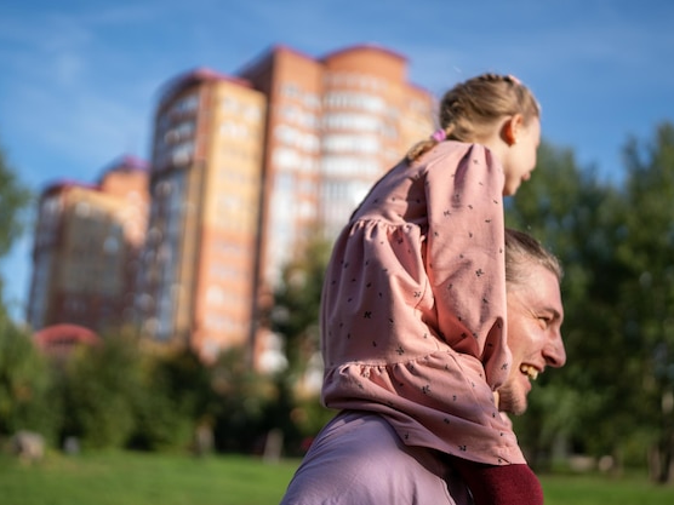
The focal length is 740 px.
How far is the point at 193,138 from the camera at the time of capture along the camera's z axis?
79.0m

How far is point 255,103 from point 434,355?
80.2 m

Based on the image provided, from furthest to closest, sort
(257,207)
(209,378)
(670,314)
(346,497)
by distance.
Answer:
(257,207) → (209,378) → (670,314) → (346,497)

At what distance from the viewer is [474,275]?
1753 millimetres

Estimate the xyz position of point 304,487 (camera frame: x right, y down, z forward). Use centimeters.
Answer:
(-7, 50, 157)

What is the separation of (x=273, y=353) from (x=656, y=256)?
53706 mm

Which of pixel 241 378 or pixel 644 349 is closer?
pixel 644 349

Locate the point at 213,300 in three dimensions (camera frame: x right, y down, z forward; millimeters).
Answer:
(-12847, 5060, 77170)

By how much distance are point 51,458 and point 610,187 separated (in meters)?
21.7

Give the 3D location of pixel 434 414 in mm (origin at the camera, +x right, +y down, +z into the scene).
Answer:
(214, 357, 1630)

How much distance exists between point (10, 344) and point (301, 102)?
62746 millimetres

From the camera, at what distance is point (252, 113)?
260ft

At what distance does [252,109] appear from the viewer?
79.3 meters

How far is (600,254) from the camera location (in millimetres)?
27928

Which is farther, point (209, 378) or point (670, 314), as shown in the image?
point (209, 378)

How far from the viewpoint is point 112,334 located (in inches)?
1195

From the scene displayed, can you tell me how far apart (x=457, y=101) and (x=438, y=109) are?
0.59 ft

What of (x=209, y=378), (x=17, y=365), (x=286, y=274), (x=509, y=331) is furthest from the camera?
(x=286, y=274)

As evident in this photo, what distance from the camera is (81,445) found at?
2675 centimetres

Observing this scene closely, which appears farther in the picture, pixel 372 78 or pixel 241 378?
pixel 372 78

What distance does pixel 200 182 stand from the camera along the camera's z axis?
78401mm

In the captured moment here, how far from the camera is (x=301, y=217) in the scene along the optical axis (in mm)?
79711

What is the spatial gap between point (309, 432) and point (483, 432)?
114 feet
